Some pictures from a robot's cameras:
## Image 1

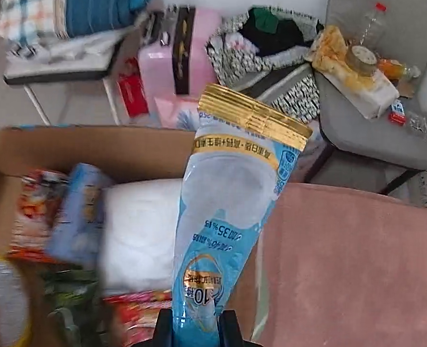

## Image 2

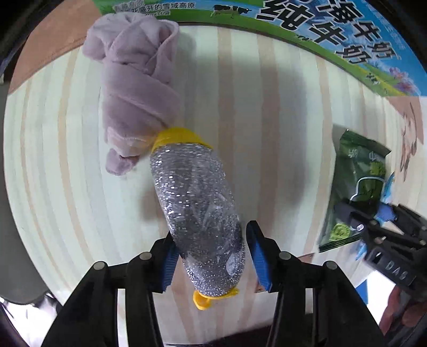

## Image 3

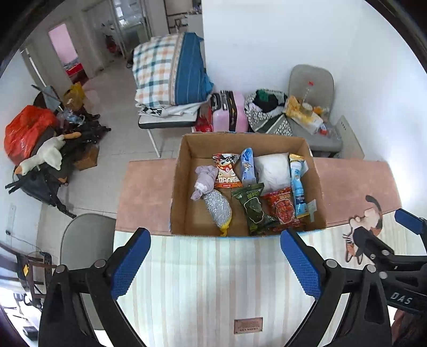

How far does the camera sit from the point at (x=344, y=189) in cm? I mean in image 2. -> 12.5 cm
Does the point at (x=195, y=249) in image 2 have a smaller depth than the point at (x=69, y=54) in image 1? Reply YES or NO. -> YES
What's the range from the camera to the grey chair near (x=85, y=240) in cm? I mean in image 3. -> 32.8 cm
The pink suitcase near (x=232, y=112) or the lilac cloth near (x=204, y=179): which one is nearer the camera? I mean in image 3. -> the lilac cloth
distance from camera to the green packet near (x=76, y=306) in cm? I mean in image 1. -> 22.7 cm
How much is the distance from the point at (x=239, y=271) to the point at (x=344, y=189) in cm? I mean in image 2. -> 12.6 cm
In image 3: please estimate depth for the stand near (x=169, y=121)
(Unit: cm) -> 99.6 cm
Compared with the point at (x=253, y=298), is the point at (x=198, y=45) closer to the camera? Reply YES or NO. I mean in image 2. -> YES
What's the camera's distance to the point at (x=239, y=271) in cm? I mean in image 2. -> 9.4 cm
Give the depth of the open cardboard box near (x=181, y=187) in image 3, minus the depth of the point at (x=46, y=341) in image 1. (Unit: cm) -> 14.9 cm
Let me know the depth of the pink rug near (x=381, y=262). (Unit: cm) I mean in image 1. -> 31.1 cm
